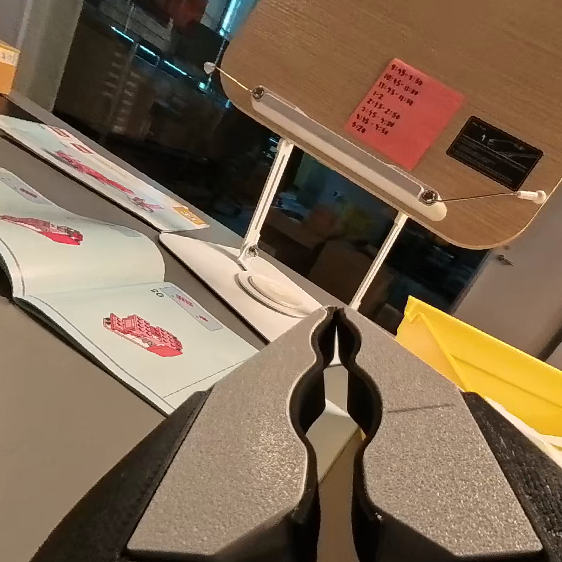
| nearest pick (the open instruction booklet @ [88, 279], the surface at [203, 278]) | the open instruction booklet @ [88, 279] |
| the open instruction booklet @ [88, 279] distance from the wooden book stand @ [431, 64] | 0.34 metres |
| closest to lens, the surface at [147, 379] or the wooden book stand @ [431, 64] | the surface at [147, 379] |
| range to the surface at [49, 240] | 0.30 metres |
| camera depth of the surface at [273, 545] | 0.06 metres |
